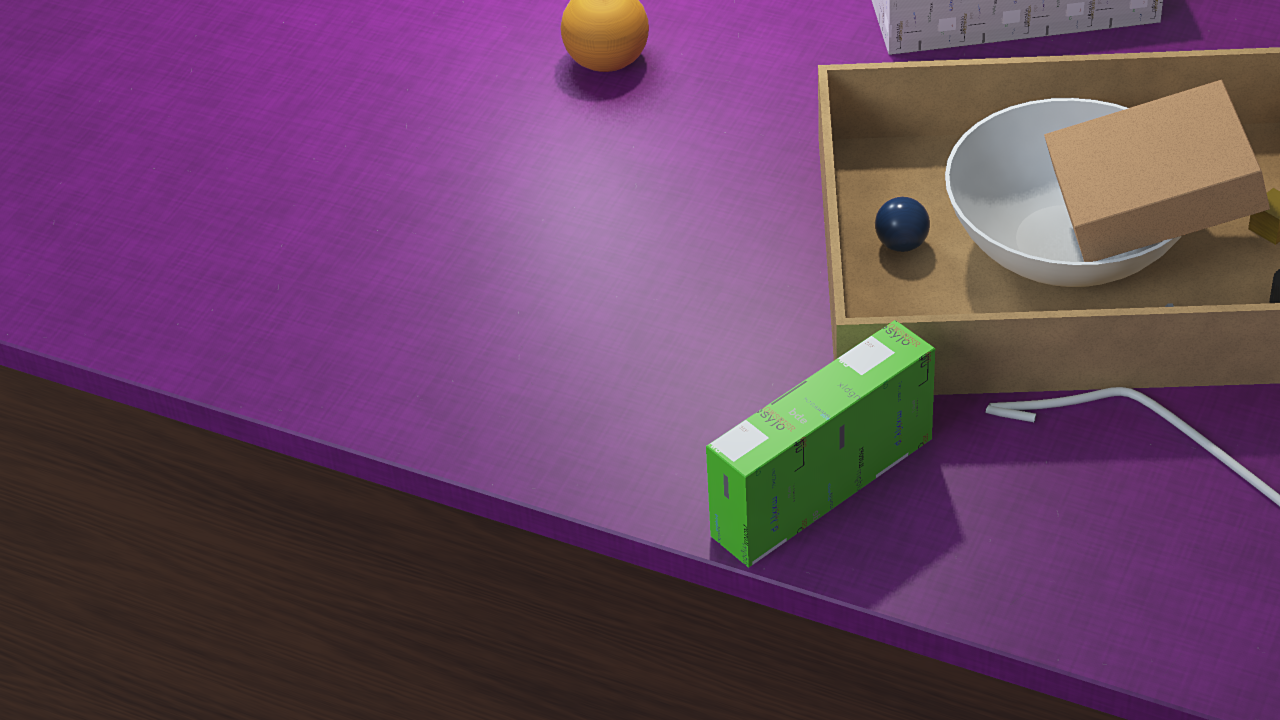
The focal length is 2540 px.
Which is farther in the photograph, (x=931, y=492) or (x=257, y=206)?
(x=257, y=206)

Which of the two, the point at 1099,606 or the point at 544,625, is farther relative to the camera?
the point at 544,625

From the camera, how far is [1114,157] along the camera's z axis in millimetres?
1901

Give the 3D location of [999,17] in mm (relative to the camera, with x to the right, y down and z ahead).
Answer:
(304, -289, 2143)

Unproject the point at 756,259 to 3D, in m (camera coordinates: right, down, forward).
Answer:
(0.091, -0.079, 1.984)

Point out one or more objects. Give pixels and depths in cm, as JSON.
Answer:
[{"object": "ball", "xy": [902, 224], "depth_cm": 194.6}]

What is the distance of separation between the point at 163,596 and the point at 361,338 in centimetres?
87.7

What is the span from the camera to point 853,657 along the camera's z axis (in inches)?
102.93

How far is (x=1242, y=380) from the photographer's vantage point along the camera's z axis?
6.089 ft

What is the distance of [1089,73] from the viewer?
79.83 inches

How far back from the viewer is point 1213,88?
1.92m

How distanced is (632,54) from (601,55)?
1.10 inches

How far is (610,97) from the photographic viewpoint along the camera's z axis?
7.010ft

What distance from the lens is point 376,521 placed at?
278.4cm

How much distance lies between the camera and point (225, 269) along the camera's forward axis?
2009mm

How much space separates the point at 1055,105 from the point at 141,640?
1203 mm

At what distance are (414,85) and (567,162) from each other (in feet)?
0.57
